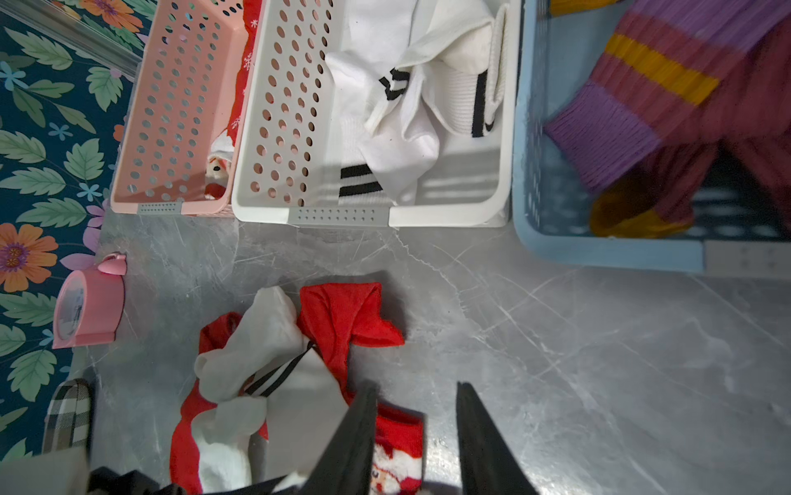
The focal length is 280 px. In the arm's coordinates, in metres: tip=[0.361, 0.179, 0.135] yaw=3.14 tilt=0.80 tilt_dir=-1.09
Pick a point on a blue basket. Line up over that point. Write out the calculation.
Blue basket: pixel (734, 244)
Spot straight below the gripper: (481, 351)
Gap right in the image: about 0.107 m
Gap up in the image: about 0.050 m
Image right, in the arm's axes = (cos(yaw), sin(yaw)) = (cos(3.14), sin(3.14)) = (-1.000, 0.002)
Image up, in the arm's axes = (-sin(yaw), cos(yaw)) = (-0.002, -1.000)
Move = gap right * image right + gap up * image up = 0.107 * (-1.000, 0.002) + 0.050 * (-0.002, -1.000) = (-0.107, -0.050) m
New position = tip + move = (0.361, 0.179) + (-0.107, -0.050) = (0.254, 0.129) m
Distance to move = sqrt((-0.107)^2 + (-0.050)^2) = 0.118 m
Lined up before moving (within 0.02 m)? 0.118 >= 0.02, so no
